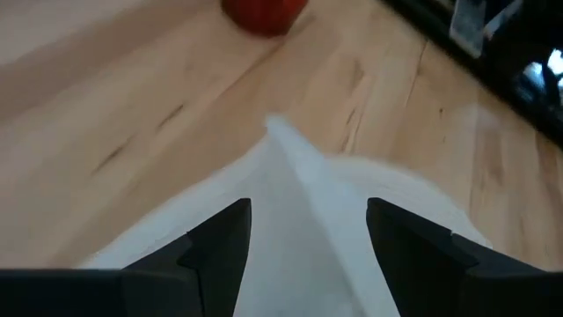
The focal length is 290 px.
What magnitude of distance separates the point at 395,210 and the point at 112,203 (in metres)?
0.13

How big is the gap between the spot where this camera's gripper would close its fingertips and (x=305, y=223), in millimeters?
66

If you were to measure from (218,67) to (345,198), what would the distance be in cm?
12.7

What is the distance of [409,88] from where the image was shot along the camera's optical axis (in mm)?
289

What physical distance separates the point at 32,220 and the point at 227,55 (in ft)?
0.50

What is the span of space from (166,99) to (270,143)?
0.229 feet

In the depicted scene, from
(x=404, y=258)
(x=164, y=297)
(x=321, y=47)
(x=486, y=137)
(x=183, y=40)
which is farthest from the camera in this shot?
(x=486, y=137)

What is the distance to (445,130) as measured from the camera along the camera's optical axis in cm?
28.2

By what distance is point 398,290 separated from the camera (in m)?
0.08

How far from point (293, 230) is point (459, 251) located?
11.1cm

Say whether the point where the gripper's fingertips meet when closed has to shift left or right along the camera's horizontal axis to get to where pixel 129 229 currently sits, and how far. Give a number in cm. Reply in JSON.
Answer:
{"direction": "left", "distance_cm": 8.3}

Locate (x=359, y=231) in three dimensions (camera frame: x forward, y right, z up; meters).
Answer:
(0.185, 0.049, -0.045)

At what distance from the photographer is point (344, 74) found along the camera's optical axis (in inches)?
10.07

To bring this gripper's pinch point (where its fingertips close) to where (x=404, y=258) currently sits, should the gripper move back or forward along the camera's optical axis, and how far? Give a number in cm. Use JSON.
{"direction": "back", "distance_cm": 2.9}

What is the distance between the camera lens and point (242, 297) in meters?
0.14

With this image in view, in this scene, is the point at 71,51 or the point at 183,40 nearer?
the point at 71,51

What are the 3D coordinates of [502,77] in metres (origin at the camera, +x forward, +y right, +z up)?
(0.356, 0.276, 0.106)

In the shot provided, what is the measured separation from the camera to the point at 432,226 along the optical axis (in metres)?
0.08

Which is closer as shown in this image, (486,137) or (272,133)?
(272,133)

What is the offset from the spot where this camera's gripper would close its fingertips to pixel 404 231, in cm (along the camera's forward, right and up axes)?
(-3.0, 2.4, 0.0)

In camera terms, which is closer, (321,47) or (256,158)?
(256,158)

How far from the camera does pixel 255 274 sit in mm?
147

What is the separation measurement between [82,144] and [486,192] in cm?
32.0

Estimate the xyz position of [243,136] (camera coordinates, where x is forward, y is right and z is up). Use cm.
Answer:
(18.4, -2.6, 1.6)

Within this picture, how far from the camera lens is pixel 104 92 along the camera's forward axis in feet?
0.53

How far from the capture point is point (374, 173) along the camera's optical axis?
0.21 metres

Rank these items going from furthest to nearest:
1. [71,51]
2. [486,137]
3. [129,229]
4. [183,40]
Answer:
[486,137] → [183,40] → [71,51] → [129,229]
